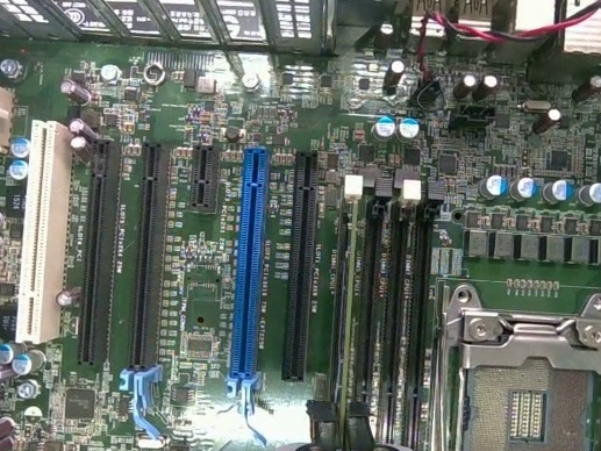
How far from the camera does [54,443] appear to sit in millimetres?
184

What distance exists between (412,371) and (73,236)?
14.8 centimetres

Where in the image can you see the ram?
[345, 313]

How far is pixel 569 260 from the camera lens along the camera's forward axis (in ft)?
0.587

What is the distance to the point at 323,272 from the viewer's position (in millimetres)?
186

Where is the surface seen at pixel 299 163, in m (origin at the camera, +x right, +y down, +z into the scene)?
(0.000, -0.024, 0.183)

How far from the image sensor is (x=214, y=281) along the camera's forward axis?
18.7 centimetres

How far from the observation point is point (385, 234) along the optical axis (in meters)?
0.185

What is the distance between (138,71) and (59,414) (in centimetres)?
14.5

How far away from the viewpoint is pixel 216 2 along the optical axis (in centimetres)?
16.2

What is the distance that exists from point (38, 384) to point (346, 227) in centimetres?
14.2

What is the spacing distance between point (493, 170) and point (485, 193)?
0.039ft

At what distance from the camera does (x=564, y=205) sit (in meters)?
0.184

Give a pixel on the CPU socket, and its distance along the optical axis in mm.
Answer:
[527,399], 177 mm

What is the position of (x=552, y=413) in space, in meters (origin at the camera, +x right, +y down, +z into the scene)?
(0.102, 0.076, 0.176)

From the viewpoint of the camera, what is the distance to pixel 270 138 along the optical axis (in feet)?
0.626
